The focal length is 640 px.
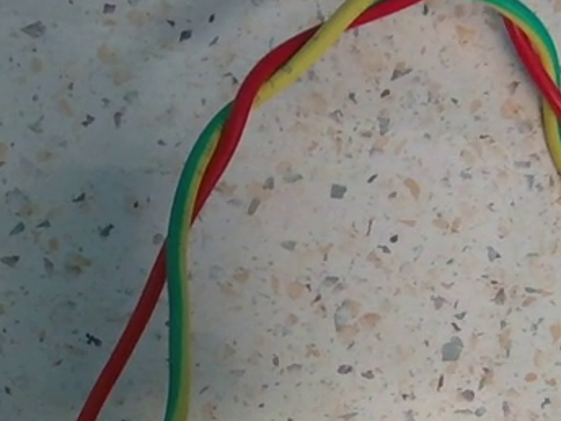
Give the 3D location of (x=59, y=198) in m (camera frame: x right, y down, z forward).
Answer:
(-0.037, -0.002, 0.104)

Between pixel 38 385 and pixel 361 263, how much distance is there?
2.46 inches

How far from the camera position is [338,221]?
12.0 centimetres

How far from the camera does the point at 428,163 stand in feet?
0.413

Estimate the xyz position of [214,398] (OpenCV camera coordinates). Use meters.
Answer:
(-0.012, 0.034, 0.112)

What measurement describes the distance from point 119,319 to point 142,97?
39 mm

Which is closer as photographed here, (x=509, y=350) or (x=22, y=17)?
(x=22, y=17)

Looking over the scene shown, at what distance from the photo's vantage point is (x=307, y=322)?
0.387ft

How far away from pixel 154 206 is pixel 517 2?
0.254 feet

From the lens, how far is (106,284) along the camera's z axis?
0.107 meters

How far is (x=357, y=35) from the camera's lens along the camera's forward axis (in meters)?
0.122

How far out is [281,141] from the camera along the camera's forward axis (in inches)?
4.60

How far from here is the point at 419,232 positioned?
0.125 meters

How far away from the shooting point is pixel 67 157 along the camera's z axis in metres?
0.105

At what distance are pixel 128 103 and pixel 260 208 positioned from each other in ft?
0.097

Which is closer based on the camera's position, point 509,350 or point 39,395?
point 39,395

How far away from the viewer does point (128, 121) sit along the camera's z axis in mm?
108

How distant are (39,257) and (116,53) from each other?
0.121 ft

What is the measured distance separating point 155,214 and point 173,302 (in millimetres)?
17

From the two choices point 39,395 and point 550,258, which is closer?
point 39,395

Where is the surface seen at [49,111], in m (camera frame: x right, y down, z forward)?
(-0.039, -0.017, 0.104)
